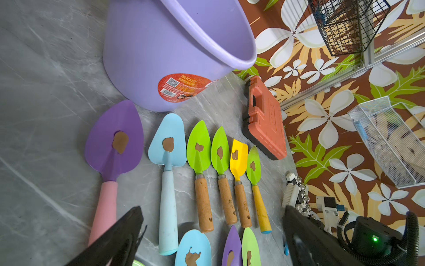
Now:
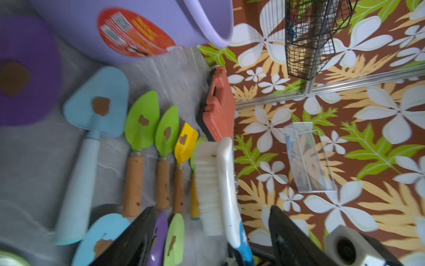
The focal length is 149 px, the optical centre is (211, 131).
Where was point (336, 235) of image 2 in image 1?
out of view
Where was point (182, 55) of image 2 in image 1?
[217, 81]
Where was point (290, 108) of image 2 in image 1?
[350, 88]
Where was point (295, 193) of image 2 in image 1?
[392, 190]
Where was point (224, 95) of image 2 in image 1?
[265, 101]
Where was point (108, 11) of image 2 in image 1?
[163, 79]
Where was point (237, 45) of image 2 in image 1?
[266, 50]
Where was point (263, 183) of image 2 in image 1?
[341, 184]
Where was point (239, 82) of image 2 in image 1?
[277, 83]
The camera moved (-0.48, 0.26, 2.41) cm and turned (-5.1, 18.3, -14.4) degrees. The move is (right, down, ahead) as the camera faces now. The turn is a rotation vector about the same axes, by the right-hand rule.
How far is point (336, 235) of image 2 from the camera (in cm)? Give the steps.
Match in image 1: out of view, so can't triangulate
Depth ≈ 15.5 cm
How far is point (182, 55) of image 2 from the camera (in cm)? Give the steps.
Match in image 1: (217, 81)
Lens distortion: small, but non-square pixels can throw off triangulation
Depth ≈ 42.0 cm
